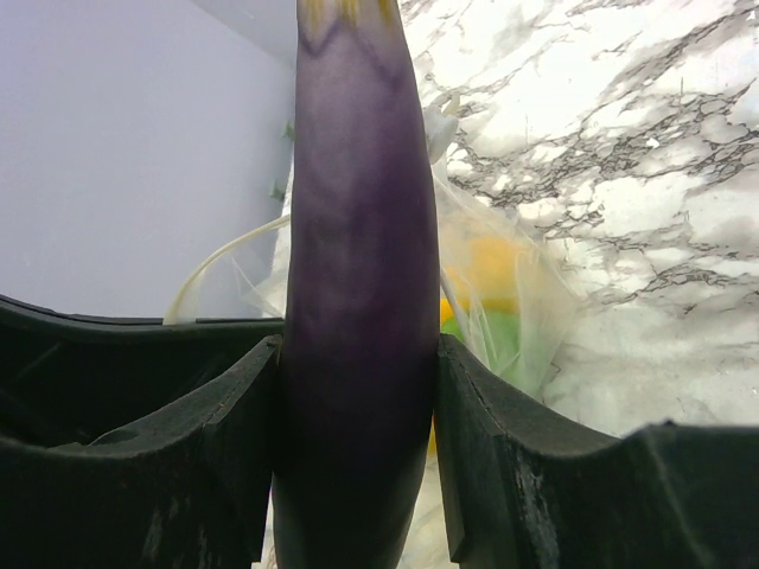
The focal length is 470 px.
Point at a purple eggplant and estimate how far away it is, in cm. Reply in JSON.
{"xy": [359, 344], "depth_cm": 10.9}
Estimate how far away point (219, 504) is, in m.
0.087
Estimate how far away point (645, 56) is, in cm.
31.7
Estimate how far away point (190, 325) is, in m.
0.153
